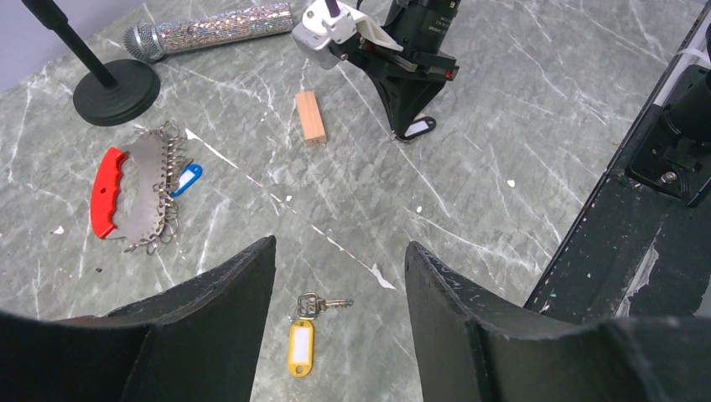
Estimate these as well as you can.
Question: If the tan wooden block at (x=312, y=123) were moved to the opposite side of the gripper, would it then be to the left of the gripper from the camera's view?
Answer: no

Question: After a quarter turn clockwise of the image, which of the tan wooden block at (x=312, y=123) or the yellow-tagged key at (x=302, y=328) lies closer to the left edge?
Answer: the yellow-tagged key

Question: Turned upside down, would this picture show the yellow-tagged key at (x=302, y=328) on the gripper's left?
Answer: no

